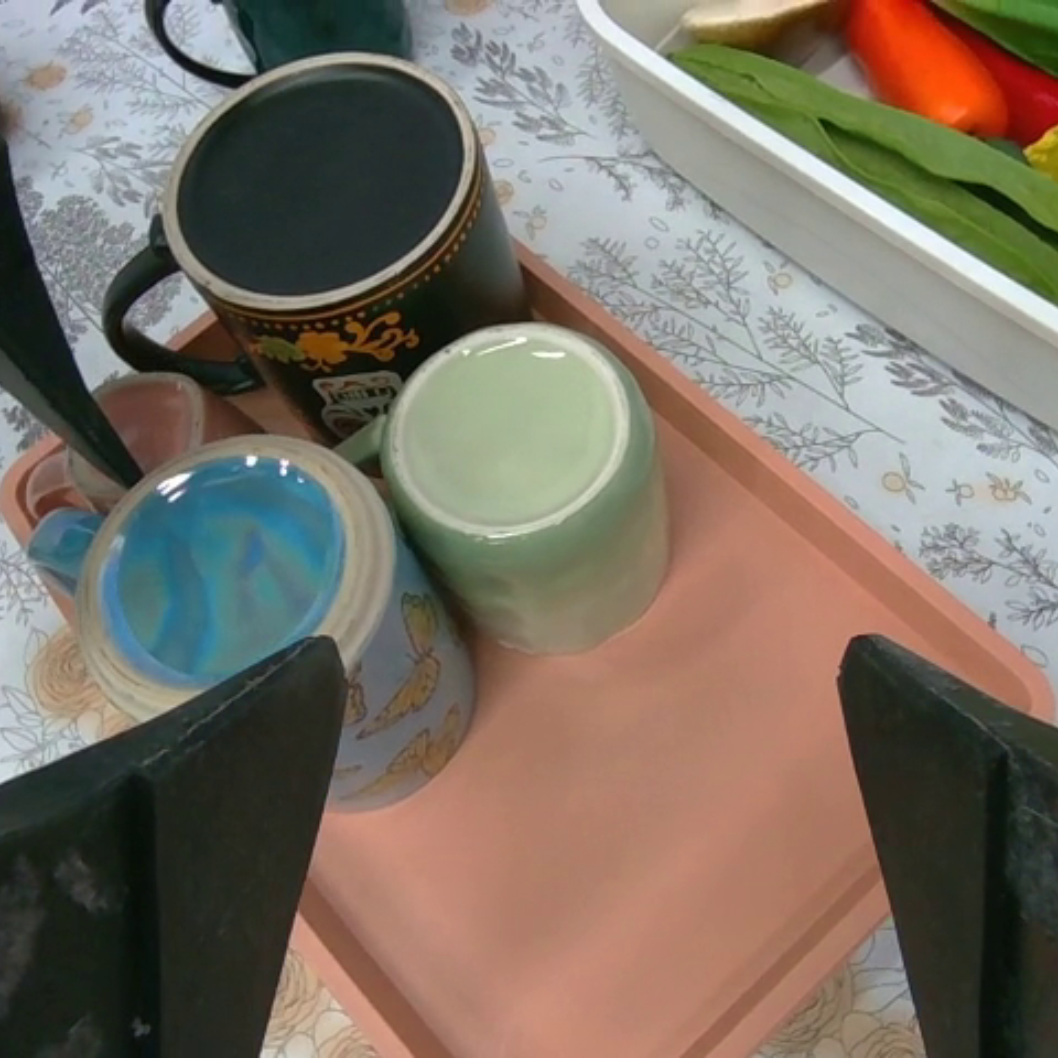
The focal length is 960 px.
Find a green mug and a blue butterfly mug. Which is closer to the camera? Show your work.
Green mug: pixel (512, 439), depth ≈ 27.9 cm
Blue butterfly mug: pixel (212, 576), depth ≈ 24.1 cm
Compare the depths: 24.1 < 27.9
Answer: blue butterfly mug
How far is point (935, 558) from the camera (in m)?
0.361
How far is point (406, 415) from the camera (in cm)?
28.5
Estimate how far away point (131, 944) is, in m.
0.084
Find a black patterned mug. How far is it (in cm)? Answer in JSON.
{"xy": [316, 188], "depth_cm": 29.5}
